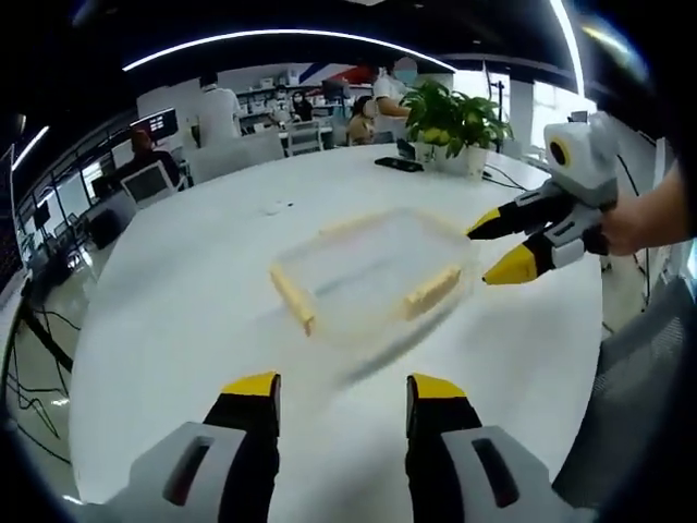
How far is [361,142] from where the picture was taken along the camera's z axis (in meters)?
2.233

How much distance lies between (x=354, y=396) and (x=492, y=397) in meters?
0.122

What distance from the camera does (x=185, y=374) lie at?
172mm

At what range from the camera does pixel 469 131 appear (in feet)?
1.796

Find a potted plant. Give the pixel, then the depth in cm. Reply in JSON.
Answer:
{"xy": [457, 120], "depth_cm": 53.3}

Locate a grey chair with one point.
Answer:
(643, 381)

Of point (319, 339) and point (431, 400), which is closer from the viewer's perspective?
point (431, 400)

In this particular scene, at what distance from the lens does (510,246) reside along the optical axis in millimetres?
320

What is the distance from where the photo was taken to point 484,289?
249mm

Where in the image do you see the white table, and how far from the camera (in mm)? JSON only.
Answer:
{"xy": [196, 283], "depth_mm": 280}

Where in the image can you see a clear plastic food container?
[370, 278]

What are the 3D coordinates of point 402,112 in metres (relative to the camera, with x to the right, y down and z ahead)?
(0.385, -1.050, 1.240)

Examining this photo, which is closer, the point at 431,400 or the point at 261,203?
the point at 431,400

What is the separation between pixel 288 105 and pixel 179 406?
5472 millimetres

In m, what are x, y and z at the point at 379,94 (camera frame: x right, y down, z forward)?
(0.254, -1.282, 1.304)

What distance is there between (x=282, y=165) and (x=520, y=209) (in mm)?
855

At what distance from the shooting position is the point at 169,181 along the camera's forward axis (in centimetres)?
144.2

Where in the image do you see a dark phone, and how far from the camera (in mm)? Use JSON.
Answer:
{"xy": [398, 165], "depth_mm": 695}

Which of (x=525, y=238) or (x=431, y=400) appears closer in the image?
(x=431, y=400)

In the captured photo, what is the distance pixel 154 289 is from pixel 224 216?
0.241 m

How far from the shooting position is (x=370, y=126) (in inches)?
82.71

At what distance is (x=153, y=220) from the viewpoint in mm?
528
